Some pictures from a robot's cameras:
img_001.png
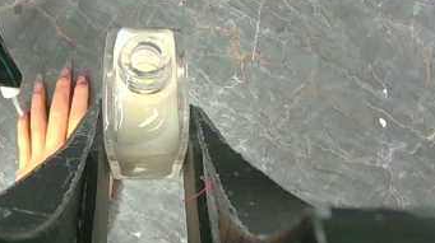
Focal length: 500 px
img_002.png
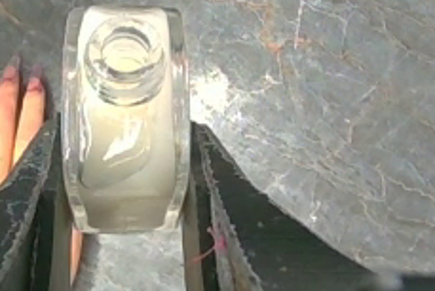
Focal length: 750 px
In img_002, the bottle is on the left.
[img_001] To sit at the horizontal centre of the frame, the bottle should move right.
